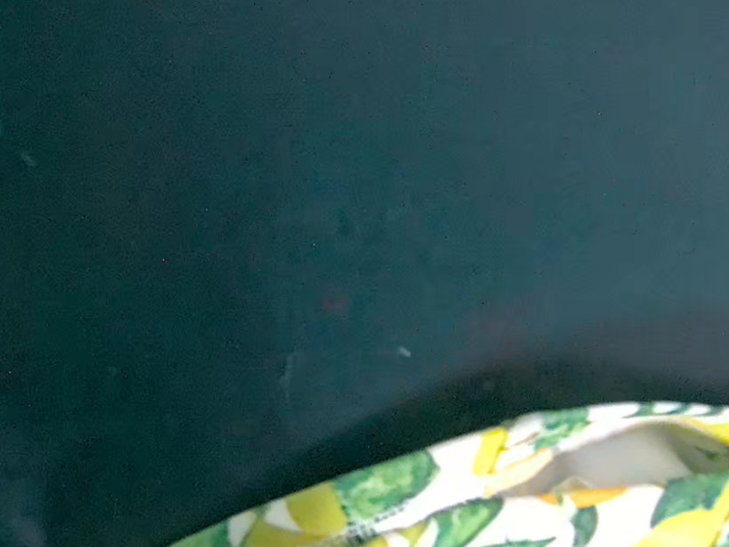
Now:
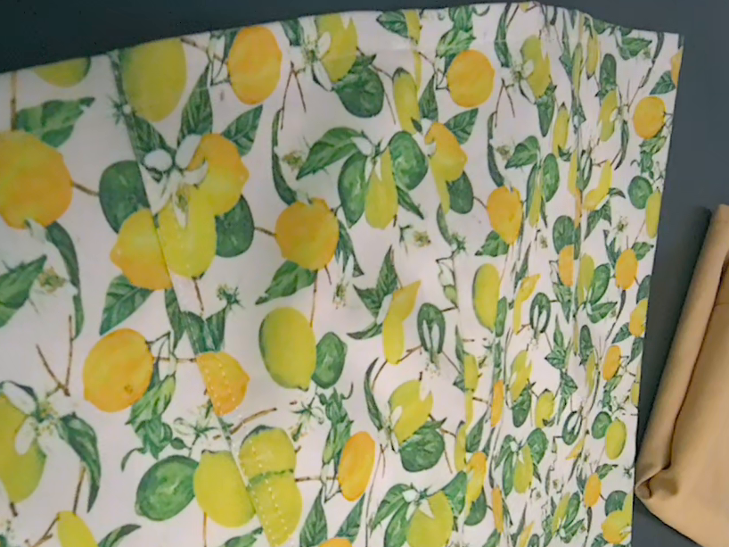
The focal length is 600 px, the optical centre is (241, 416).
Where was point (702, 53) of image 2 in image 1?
out of view
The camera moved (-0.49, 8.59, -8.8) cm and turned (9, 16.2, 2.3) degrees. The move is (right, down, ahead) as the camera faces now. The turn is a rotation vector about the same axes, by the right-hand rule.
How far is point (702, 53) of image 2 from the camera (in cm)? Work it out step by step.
Match in image 1: out of view, so can't triangulate
Depth ≈ 38.7 cm
